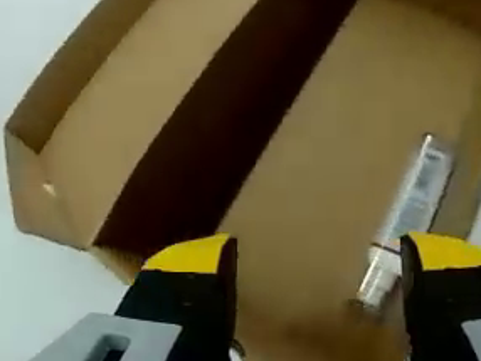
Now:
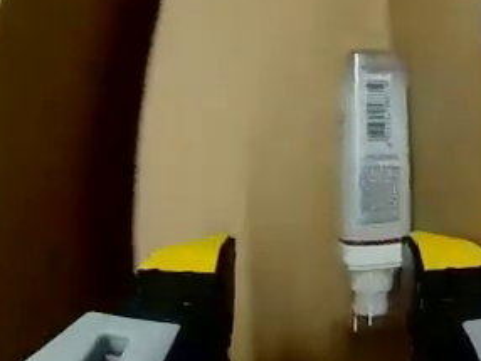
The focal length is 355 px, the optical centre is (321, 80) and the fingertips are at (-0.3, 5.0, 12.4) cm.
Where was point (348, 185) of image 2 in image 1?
[392, 213]
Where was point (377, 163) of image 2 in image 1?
[413, 204]
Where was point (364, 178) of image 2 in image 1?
[403, 211]
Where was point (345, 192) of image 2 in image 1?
[389, 216]
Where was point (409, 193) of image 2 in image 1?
[427, 228]
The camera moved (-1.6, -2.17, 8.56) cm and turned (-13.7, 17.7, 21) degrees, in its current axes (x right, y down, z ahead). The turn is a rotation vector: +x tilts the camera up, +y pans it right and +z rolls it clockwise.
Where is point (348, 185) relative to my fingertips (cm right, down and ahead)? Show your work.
Same point in image 1: (392, 213)
Lens distortion: noticeable, but triangulation still works here
With the camera's turn undone = (392, 213) rotated by (13.7, -17.7, -21) degrees = (307, 110)
Parallax in y = 110 - 185 = -75 px
Pixels from centre = 110 - 80 = 30 px
Depth = (focal length * move down - pixels from centre * move ahead) / parallax = (355 * (-2.17) - 30 * 8.56) / (-75) = (-770.35 - 256.8) / (-75) = -1027.15 / (-75) = 13.7 cm
Right of the camera ≈ 1.1 cm
Down from the camera ≈ 4.2 cm
Offset = (right, down, depth) - fingertips = (1.1, 4.2, 13.7) - (-0.3, 5.0, 12.4) = (1.4, -0.8, 1.3) cm
Is that point where the fingertips would close? maybe
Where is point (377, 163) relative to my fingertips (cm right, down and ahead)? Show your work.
Same point in image 1: (413, 204)
Lens distortion: noticeable, but triangulation still works here
With the camera's turn undone = (413, 204) rotated by (13.7, -17.7, -21) degrees = (322, 94)
Parallax in y = 94 - 163 = -69 px
Pixels from centre = 94 - 80 = 14 px
Depth = (focal length * move down - pixels from centre * move ahead) / parallax = (355 * (-2.17) - 14 * 8.56) / (-69) = (-770.35 - 119.84) / (-69) = -890.19 / (-69) = 12.9 cm
Right of the camera = (x - centre x) * depth / focal length = (377 - 321) * 12.9 / 355 = 2.0 cm
Down from the camera = (y - centre y) * depth / focal length = (163 - 80) * 12.9 / 355 = 3.0 cm
Offset = (right, down, depth) - fingertips = (2.0, 3.0, 12.9) - (-0.3, 5.0, 12.4) = (2.3, -2.0, 0.5) cm
Is that point where the fingertips would close? no
